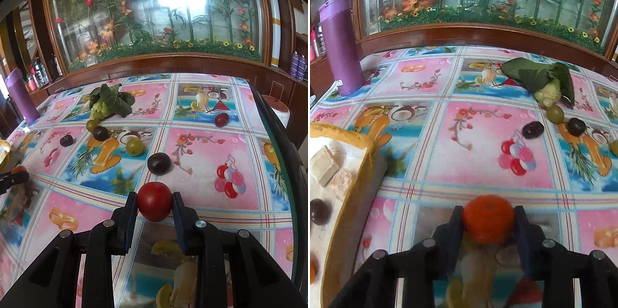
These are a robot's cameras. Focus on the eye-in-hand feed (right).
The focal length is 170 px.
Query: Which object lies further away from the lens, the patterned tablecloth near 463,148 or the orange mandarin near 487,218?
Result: The patterned tablecloth.
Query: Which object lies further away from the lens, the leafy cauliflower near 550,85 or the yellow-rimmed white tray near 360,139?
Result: The leafy cauliflower.
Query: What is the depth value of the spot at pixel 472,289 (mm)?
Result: 96 mm.
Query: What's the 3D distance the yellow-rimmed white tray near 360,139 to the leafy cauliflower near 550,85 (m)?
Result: 0.244 m.
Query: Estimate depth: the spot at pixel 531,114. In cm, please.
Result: 21.7 cm.
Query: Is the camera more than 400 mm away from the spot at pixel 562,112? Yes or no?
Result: No.
